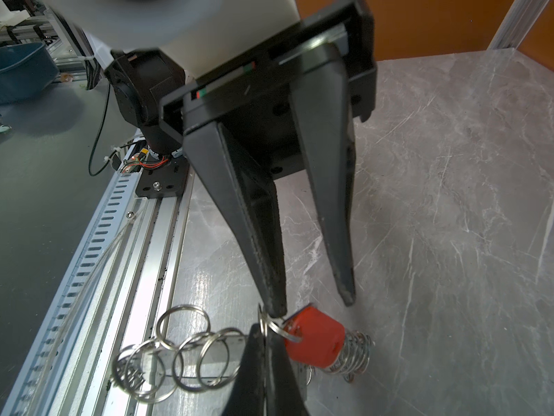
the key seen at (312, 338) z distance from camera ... 10.8 centimeters
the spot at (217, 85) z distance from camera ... 10.0 centimeters
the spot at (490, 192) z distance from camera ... 32.4 centimeters
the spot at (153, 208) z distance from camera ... 32.3 centimeters
